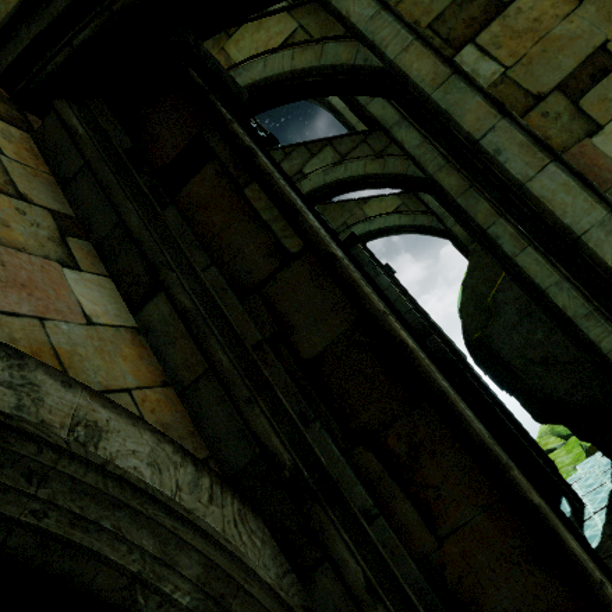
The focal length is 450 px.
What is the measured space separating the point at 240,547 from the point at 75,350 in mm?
1034

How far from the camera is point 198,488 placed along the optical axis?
5.82 ft

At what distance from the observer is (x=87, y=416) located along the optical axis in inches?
63.0

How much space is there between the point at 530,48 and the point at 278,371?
5967 mm

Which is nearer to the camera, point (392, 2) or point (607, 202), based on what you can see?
point (607, 202)

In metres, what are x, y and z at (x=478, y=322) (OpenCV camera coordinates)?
(4.94, 0.49, 12.57)

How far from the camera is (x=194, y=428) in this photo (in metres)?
2.13

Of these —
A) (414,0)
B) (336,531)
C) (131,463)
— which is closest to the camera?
(131,463)

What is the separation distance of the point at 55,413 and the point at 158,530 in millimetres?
535

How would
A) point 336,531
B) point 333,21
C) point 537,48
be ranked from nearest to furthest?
point 336,531 → point 537,48 → point 333,21

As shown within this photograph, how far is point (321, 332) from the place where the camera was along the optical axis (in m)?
2.15

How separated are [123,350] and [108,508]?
0.80 m

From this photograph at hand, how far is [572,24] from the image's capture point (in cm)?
557

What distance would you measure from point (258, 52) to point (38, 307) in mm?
7048

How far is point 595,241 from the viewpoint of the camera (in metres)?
5.11

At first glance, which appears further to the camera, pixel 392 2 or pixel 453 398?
pixel 392 2

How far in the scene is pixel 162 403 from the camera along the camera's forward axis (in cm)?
207

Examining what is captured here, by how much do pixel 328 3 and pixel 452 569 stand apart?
7.77 m

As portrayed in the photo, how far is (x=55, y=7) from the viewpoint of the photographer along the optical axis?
2836 millimetres

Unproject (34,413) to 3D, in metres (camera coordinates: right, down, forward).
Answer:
(-0.86, 0.34, 1.44)

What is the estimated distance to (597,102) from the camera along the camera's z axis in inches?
211

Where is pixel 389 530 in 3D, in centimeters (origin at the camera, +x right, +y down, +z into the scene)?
(36, 96, 189)

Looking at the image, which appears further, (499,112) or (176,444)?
(499,112)
